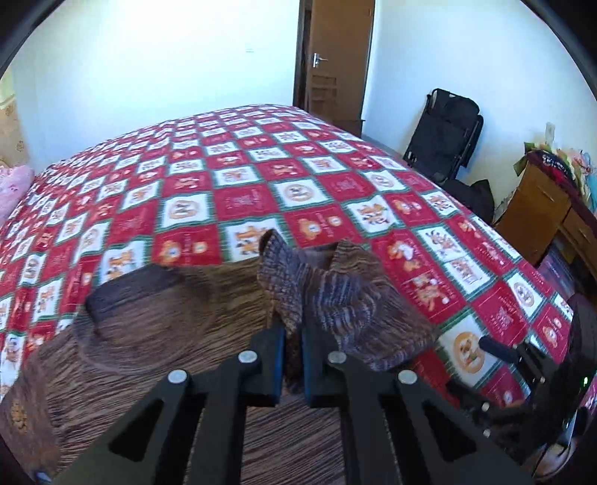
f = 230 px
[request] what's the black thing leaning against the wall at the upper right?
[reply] a black suitcase or bag
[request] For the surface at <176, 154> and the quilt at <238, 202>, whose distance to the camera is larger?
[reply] The surface at <176, 154>
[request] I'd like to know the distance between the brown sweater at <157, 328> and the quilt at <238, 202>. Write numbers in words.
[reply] Twenty-three centimetres
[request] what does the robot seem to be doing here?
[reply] folding a sweater
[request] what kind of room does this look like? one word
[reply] bedroom
